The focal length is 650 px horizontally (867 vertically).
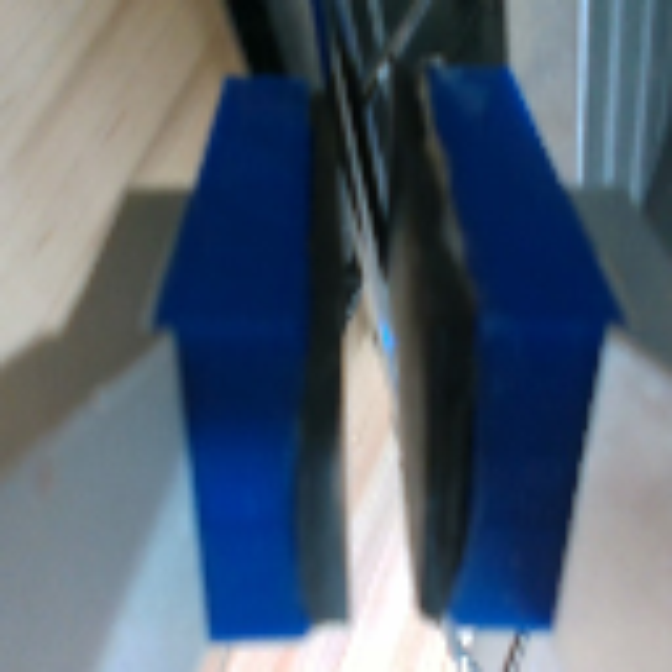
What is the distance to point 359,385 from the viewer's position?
0.956 feet

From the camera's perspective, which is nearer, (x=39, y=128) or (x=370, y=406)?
(x=39, y=128)

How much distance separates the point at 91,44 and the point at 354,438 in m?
0.18

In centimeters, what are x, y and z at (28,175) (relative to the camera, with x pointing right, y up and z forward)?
(-6.7, 2.6, 14.3)

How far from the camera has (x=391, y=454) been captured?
337mm

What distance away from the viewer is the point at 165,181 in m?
0.17

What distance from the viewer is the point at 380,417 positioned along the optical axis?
1.041ft

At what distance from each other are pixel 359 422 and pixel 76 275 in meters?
0.16

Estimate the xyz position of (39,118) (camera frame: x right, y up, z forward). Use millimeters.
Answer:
(-65, 35, 142)

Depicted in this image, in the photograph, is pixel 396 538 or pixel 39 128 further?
pixel 396 538

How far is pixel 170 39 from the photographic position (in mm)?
165

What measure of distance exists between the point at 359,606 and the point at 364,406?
9.4 cm

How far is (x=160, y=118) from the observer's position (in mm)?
168

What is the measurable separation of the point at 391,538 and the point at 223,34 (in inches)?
9.51

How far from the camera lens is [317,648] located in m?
0.31

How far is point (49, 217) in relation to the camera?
14.9cm

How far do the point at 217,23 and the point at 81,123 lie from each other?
46 mm

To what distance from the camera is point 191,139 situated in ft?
0.58

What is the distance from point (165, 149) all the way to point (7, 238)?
4.5 centimetres

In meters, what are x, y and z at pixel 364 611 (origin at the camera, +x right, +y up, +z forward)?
(0.015, -0.112, 0.352)

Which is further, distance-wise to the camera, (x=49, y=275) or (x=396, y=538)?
(x=396, y=538)
